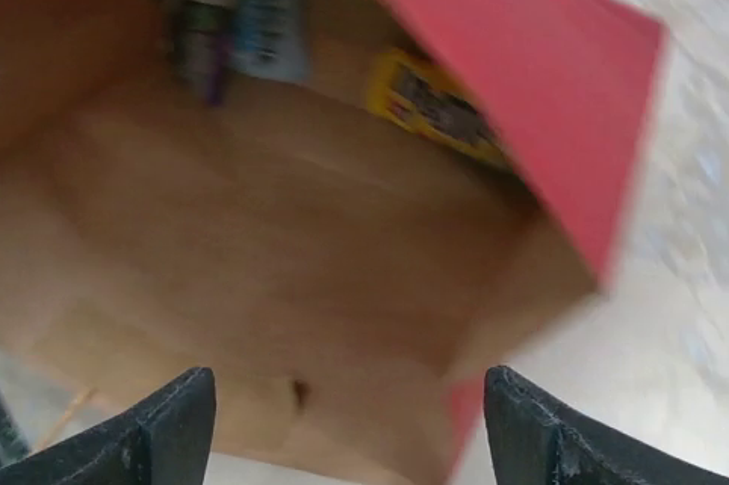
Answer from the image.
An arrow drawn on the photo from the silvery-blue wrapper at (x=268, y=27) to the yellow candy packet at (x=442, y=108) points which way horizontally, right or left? right
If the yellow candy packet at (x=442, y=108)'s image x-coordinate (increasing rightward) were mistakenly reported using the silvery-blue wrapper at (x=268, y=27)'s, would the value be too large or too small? too small
